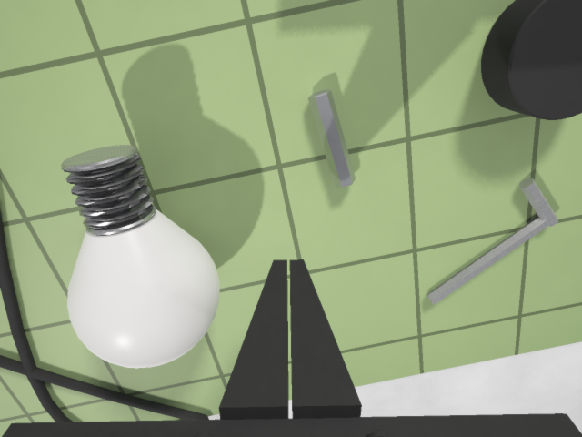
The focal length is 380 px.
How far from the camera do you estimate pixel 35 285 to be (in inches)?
7.36

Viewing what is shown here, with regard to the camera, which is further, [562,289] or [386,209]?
[562,289]

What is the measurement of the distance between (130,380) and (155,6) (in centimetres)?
19.3

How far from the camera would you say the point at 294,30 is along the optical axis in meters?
0.147

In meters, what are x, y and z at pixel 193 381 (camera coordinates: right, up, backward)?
(-0.057, -0.095, -0.222)

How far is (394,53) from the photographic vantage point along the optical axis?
0.503 feet

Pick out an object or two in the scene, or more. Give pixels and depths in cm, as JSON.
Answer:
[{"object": "bulb", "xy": [135, 267], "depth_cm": 13.2}, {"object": "hex key", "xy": [505, 245], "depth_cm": 19.2}, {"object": "cylinder", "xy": [536, 58], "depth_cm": 13.8}]

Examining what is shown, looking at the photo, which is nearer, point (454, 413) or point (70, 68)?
point (70, 68)

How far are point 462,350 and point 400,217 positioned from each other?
10.3cm

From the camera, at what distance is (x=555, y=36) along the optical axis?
13.5 centimetres

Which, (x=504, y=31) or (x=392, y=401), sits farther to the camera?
(x=392, y=401)

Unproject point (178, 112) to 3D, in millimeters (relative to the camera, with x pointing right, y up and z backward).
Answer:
(-47, 44, -157)

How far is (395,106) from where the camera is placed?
0.162 meters

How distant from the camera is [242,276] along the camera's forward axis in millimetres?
194

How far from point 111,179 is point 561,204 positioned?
20.5cm

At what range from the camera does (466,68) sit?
0.518 ft

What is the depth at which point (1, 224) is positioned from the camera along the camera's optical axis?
169mm

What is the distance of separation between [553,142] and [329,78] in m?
0.109
